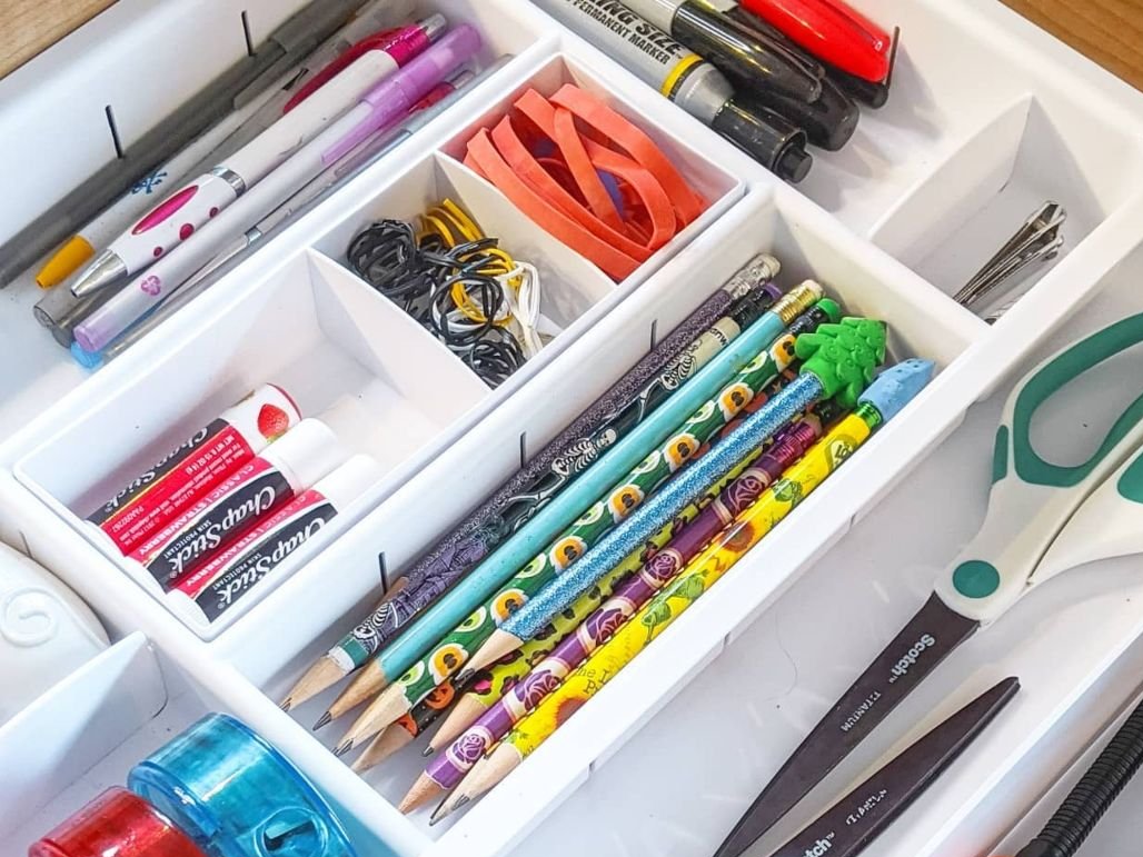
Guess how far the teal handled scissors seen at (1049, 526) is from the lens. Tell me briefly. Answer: Roughly 747 millimeters from the viewpoint.
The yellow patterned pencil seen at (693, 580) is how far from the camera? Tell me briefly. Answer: It's about 720 millimeters away.
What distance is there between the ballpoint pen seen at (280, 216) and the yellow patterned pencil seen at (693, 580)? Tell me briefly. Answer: That's roughly 163 millimeters.
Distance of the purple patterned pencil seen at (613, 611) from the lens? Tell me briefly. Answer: I'd say 721 millimeters.
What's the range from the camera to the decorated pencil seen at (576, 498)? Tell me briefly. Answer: 731 millimeters, roughly.
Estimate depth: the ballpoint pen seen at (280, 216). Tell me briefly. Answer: The depth is 764 millimeters.
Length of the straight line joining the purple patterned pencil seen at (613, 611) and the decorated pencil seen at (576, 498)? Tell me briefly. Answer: roughly 34 millimeters
